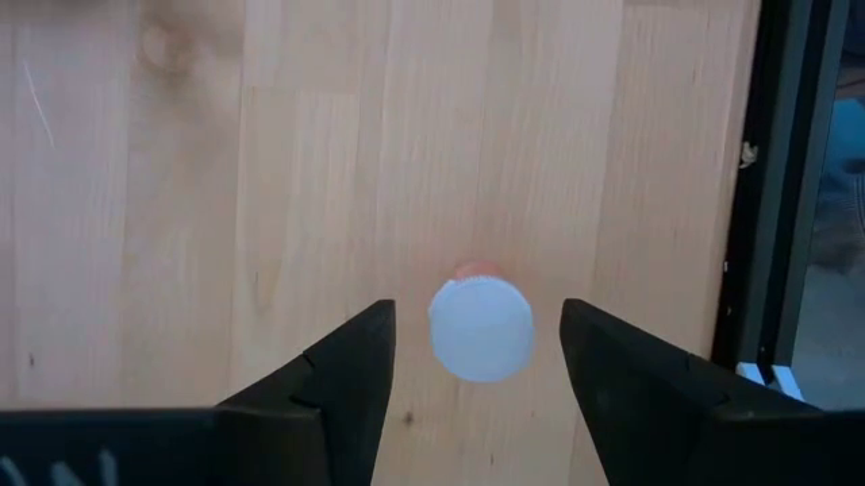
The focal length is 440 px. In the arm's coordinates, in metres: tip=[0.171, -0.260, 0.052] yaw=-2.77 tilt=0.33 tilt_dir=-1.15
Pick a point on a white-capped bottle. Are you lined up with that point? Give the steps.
White-capped bottle: pixel (481, 328)
Spot straight below the gripper: (476, 323)
Error right in the image ≈ 0.002 m
Error up in the image ≈ -0.001 m
Image right, in the arm's axes = (cos(yaw), sin(yaw)) = (cos(-2.77), sin(-2.77)) = (-0.932, -0.363)
Image up, in the arm's axes = (-sin(yaw), cos(yaw)) = (0.363, -0.932)
Move = error right × image right + error up × image up = 0.002 × (-0.932, -0.363) + (-0.001) × (0.363, -0.932) = (-0.002, 0.000) m
New position = tip + move = (0.171, -0.260) + (-0.002, 0.000) = (0.169, -0.260) m
Distance to move = √((-0.002)² + 0.000²) = 0.002 m
Lined up (within 0.02 m)? 0.002 < 0.02, so yes
